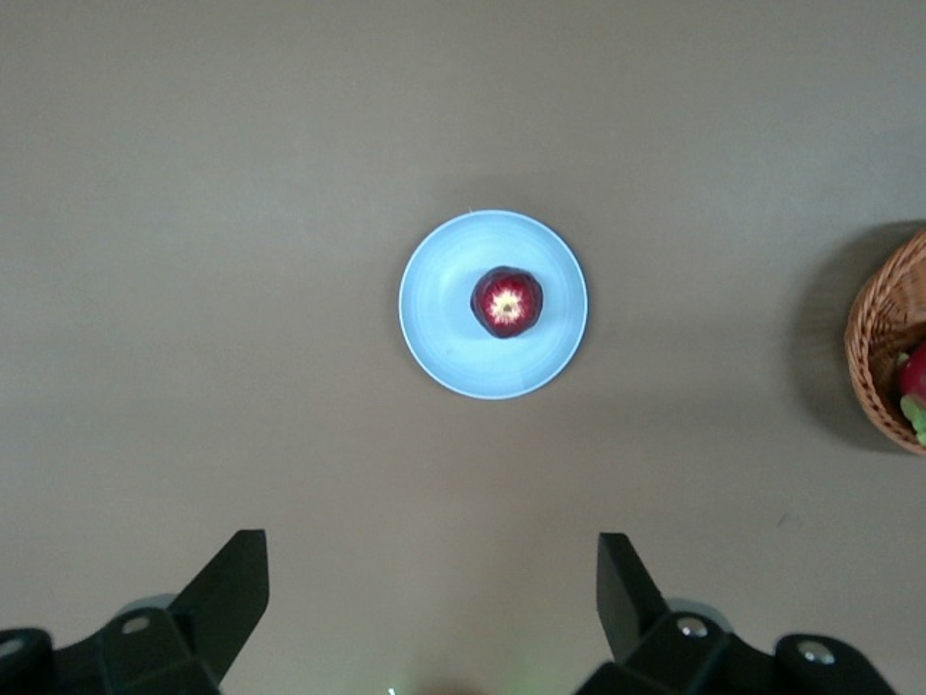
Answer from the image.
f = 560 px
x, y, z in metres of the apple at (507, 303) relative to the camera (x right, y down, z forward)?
(0.037, -0.048, 0.531)
